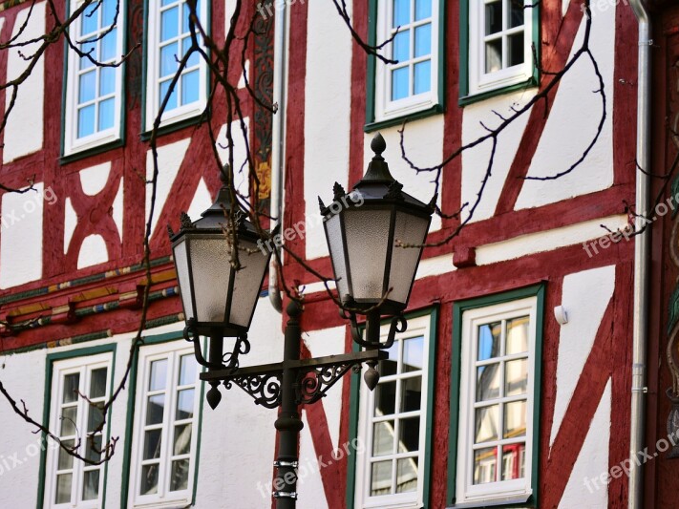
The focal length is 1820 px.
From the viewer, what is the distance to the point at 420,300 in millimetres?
12454

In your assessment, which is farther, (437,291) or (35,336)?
(35,336)

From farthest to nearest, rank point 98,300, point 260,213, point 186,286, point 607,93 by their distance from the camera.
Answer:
point 98,300 > point 607,93 > point 186,286 > point 260,213

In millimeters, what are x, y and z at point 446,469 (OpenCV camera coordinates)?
(700, 1406, 11931)

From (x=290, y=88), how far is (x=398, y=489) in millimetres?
3360

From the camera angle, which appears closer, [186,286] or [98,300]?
[186,286]

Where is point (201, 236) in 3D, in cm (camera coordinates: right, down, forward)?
(-62, -8, 822)

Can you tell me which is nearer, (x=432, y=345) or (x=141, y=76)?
(x=432, y=345)

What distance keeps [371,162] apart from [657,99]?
11.9 feet

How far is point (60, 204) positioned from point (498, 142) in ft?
16.0

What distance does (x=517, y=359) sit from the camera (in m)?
11.8

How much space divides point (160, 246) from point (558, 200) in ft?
13.1

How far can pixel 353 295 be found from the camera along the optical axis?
25.1 ft

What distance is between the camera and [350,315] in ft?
25.2

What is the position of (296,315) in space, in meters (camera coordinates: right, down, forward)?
(-0.19, 0.27, 8.09)

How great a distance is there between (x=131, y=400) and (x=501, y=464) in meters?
3.88

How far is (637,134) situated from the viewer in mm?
11200

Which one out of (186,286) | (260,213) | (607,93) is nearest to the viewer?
(260,213)

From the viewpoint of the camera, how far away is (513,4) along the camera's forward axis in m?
12.5

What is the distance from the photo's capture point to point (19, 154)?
1615cm

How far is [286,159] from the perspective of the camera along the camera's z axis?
13733 millimetres

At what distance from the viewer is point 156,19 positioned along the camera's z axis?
15.1m

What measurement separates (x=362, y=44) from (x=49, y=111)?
9.29m
